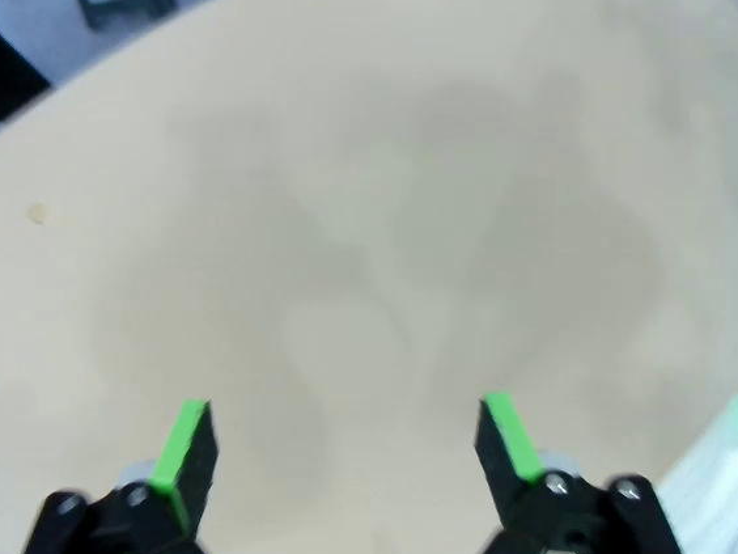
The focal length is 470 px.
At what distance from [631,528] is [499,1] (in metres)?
0.46

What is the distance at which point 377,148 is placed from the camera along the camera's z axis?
14.16 inches

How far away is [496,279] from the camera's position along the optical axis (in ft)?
1.18

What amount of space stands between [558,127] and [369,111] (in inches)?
6.67

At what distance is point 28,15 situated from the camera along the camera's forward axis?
1.16 meters

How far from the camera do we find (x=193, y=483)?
0.11 meters

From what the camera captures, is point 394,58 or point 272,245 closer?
point 272,245

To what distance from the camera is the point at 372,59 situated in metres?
0.37

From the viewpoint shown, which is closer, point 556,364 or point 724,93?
point 556,364

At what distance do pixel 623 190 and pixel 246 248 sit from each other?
332 millimetres

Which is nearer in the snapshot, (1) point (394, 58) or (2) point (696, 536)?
(1) point (394, 58)

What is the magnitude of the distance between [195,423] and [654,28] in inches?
23.31

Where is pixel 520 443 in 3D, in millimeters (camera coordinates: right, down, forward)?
(40, 44, 117)

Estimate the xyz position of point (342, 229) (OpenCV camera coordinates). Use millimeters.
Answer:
(-20, -35, 348)

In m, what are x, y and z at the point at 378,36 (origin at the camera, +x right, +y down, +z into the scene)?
(0.010, -0.207, 0.373)

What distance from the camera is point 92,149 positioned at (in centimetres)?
32.8

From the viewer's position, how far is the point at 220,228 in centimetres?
33.5

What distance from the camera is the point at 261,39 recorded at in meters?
0.36

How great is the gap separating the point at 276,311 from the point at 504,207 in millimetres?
195

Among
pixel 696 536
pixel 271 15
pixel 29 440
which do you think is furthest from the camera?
pixel 696 536

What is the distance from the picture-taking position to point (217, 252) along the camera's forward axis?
33.3cm

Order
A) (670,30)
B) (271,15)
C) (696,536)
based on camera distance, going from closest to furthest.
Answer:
(271,15) < (670,30) < (696,536)

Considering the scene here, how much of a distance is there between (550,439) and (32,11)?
6.124 ft
